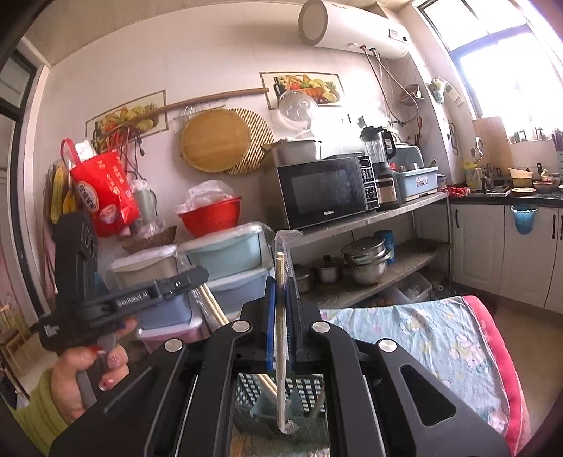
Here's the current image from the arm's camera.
Q: Which one is closer up, the surface at (251, 383) or the surface at (429, 179)?
A: the surface at (251, 383)
Q: how far is it the surface at (247, 72) to the surface at (374, 250)
Use inches.
A: 49.3 in
Q: I'd like the distance from the camera to the surface at (374, 250). Use inches.
A: 37.1 in
Q: Pick the nearer of the surface at (126, 127) and the surface at (247, 72).
A: the surface at (126, 127)
Q: How long would a straight line from the surface at (251, 383) to the surface at (126, 127) be, in inches?
A: 52.0 in
